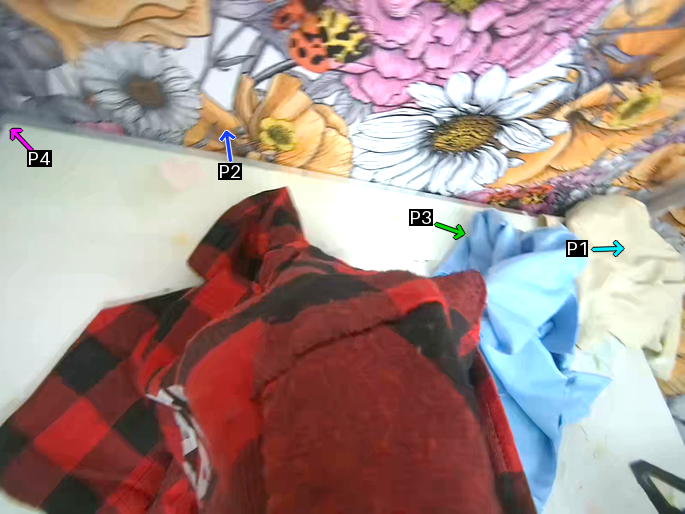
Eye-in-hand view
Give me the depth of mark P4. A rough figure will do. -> 0.33 m
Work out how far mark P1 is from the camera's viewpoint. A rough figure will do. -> 0.59 m
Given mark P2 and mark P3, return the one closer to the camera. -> Mark P2
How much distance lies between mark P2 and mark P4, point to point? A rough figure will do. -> 0.24 m
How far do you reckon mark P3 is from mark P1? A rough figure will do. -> 0.35 m
